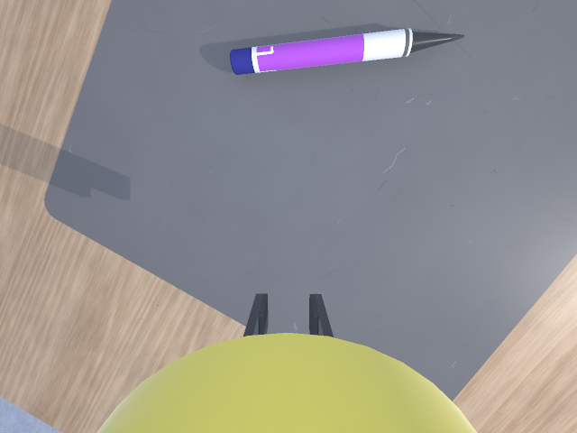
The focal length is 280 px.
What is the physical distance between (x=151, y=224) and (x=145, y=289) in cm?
5.3

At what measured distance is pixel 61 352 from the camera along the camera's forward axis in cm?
23.5

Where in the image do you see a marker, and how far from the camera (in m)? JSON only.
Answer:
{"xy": [335, 50], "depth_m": 0.159}

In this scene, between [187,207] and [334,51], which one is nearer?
[334,51]

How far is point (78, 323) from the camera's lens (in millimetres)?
228

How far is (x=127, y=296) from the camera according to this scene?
0.718ft

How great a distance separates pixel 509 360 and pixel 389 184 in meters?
0.154

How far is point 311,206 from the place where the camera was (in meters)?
0.190

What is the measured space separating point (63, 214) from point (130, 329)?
0.104m

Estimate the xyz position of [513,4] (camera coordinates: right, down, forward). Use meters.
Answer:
(0.129, -0.121, 0.158)

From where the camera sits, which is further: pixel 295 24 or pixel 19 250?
pixel 19 250

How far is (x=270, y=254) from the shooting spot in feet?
0.656

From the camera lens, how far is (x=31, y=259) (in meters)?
0.222

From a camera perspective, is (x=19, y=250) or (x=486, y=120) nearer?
(x=486, y=120)

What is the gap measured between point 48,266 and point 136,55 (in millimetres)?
178

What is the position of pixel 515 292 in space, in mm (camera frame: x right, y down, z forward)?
(154, 52, 187)

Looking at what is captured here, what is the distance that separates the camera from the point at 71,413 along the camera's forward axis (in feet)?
0.809

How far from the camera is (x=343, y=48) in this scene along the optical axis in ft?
0.519
